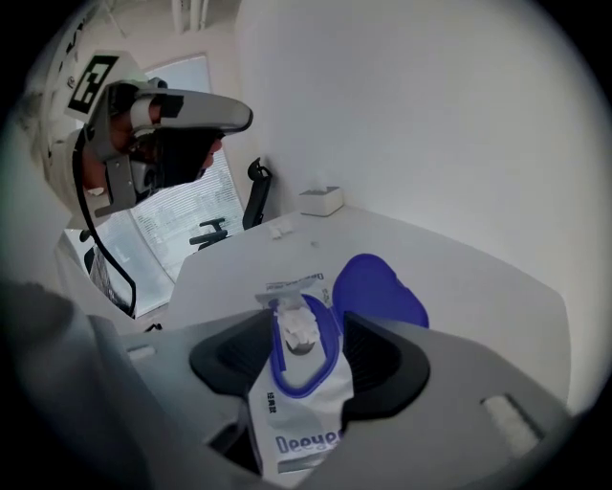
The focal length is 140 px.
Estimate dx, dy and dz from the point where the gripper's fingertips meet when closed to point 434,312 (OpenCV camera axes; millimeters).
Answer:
(179, 42, 41)

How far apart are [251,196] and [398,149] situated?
102.1cm

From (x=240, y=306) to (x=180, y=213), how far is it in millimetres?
1507

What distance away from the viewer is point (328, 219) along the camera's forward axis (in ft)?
1.421

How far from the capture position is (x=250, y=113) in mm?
101

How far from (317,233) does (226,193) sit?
1249 mm

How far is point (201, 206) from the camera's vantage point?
118.8 cm

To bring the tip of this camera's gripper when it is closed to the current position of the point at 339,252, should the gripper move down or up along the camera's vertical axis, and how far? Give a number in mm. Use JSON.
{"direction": "up", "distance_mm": 34}

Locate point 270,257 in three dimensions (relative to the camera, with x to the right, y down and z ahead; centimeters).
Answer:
(-8.6, 3.4, 31.9)

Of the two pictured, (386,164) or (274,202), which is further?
(274,202)

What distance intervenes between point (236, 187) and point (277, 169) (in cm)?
55.6

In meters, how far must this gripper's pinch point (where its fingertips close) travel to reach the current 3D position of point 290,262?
0.191

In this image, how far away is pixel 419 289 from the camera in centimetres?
18.5

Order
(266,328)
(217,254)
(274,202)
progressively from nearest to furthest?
1. (266,328)
2. (217,254)
3. (274,202)

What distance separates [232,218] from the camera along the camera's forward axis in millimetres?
1341

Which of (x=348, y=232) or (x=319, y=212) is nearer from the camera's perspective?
(x=348, y=232)

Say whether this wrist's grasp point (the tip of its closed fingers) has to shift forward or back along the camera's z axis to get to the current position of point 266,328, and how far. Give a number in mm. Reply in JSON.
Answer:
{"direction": "back", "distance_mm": 21}

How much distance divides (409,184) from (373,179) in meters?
0.108

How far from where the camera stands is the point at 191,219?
3.897ft

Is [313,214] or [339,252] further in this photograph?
[313,214]

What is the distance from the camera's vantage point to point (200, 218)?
1.220 meters

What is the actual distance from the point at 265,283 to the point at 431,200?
391 millimetres

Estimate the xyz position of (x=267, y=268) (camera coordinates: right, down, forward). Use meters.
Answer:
(-0.085, 0.053, 0.290)

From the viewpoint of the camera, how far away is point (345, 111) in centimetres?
32.1

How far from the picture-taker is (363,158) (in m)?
0.360

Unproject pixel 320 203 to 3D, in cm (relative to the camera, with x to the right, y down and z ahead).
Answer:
(3.9, -12.4, 43.9)

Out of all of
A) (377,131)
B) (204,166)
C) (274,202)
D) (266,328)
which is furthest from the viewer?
(274,202)
